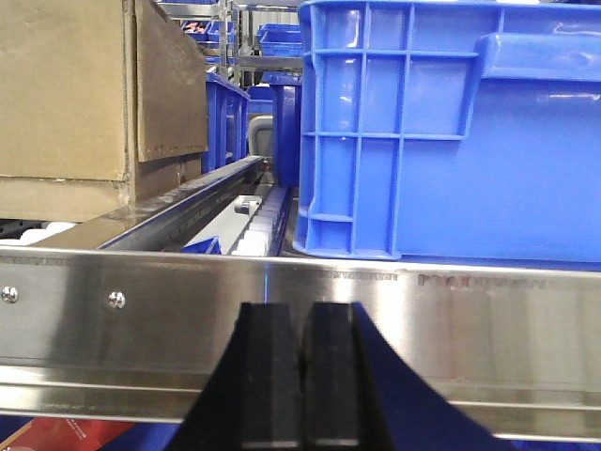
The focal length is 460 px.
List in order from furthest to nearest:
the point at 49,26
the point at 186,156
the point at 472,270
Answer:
the point at 186,156 > the point at 49,26 > the point at 472,270

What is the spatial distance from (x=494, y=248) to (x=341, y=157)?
114 mm

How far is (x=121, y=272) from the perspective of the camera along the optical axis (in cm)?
23.3

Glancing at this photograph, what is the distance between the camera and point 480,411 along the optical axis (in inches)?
9.76

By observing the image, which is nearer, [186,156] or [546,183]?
[546,183]

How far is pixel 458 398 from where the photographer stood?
24.8cm

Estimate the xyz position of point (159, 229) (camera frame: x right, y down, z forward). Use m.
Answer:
(-0.102, 0.014, 0.335)

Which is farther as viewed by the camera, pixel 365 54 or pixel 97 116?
pixel 97 116

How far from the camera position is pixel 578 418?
0.250 metres

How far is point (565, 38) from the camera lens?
0.260m

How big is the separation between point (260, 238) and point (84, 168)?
15.6 centimetres

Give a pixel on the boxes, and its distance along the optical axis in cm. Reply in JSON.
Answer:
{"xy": [66, 85], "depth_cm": 37.2}

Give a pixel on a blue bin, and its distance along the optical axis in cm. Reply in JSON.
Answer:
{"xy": [451, 132], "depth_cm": 28.4}

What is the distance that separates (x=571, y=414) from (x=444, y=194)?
0.138m

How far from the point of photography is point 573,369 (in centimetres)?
24.3

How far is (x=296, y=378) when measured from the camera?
0.084 meters

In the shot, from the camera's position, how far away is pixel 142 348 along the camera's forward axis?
239 millimetres

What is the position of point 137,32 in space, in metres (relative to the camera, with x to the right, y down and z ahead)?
(-0.132, -0.144, 0.376)

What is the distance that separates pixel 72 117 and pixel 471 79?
0.302m

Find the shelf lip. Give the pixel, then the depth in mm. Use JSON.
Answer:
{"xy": [188, 301], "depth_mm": 239}
